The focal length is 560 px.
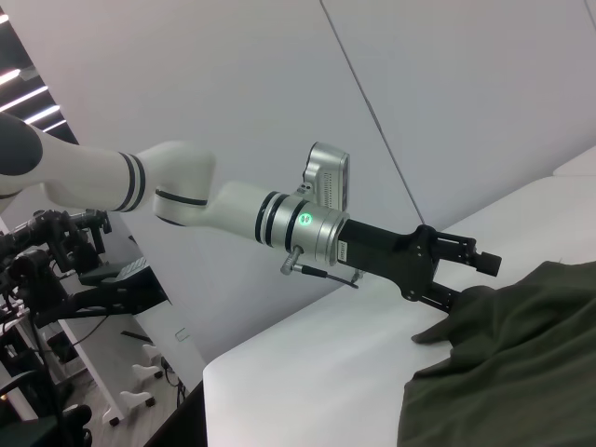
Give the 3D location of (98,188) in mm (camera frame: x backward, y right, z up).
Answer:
(-510, -185, 33)

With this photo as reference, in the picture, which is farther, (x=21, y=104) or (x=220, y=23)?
(x=21, y=104)

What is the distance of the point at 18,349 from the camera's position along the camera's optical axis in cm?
410.1

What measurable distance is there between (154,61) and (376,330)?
0.474m

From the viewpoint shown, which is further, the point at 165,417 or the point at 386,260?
the point at 165,417

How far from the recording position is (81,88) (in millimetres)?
776

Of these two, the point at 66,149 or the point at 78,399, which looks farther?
the point at 78,399

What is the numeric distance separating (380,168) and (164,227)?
1.105 ft

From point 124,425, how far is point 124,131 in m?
2.413

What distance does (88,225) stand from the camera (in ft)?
6.383

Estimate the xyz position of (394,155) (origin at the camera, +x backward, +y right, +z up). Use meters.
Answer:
(-0.872, 0.140, 0.108)

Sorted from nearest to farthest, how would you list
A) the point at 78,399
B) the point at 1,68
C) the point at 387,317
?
1. the point at 387,317
2. the point at 78,399
3. the point at 1,68

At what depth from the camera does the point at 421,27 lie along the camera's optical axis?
0.856m

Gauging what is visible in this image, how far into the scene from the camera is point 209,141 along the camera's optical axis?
81.3 centimetres

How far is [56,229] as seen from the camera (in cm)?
154.0

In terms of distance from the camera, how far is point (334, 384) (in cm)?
56.2

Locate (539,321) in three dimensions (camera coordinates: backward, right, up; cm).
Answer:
(-46.3, 19.2, -7.9)

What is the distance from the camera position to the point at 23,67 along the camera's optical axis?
507.9cm

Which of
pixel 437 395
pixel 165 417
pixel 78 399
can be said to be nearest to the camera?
pixel 437 395

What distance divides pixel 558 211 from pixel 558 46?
13.29 inches

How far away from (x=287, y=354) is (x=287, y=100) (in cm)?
36.7

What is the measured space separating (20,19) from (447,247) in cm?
63.5

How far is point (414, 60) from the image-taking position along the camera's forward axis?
860 mm
